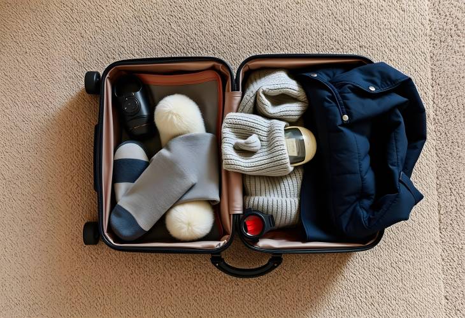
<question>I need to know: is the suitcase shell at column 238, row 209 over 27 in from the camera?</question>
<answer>yes</answer>
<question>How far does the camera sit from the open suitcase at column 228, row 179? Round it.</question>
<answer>41 in</answer>
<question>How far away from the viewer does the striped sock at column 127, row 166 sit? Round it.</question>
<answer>42 in</answer>
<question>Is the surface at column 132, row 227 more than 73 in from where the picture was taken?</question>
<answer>no</answer>
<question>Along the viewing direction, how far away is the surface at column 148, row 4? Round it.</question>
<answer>46 in</answer>
